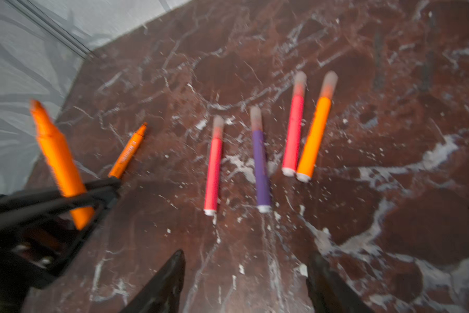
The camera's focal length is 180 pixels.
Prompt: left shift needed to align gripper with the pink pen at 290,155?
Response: no

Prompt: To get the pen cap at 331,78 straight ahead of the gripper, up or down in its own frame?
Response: In the gripper frame, pointing straight at the pen cap at 331,78 requires the gripper to move up.

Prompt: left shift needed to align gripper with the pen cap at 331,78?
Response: no

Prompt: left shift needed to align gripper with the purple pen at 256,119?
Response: no

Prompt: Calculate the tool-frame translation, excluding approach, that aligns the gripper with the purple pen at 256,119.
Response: It's 0.8 in to the right and 0.9 in up.

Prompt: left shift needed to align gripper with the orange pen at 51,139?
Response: yes

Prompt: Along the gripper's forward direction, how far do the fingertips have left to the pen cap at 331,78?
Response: 6.9 in or so.

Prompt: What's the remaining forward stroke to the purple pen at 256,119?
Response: 7.0 in along the approach axis.

